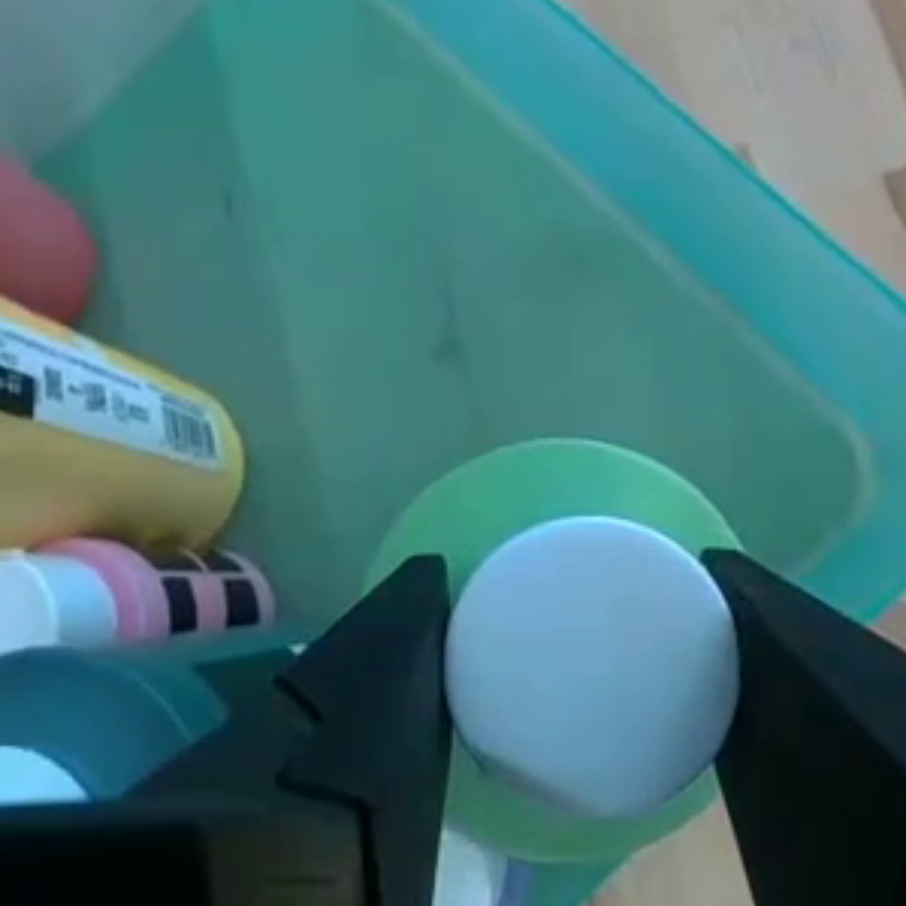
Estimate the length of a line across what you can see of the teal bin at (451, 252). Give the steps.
True size ≈ 14.9 cm
Opposite edges: (249, 461), (605, 46)
Apparent size = √((605 − 249)² + (461 − 46)²) = 547 px
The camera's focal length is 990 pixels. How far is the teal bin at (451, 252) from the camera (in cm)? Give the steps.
Distance from the camera = focal length × true size ÷ apparent size = 990 × 14.9 ÷ 547 = 27.0 cm
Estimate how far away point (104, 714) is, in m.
0.12
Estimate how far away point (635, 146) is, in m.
0.26
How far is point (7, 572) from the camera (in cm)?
16.7
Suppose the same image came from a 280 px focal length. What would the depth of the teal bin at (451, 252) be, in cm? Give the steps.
Distance from the camera = focal length × true size ÷ apparent size = 280 × 14.9 ÷ 547 = 7.6 cm
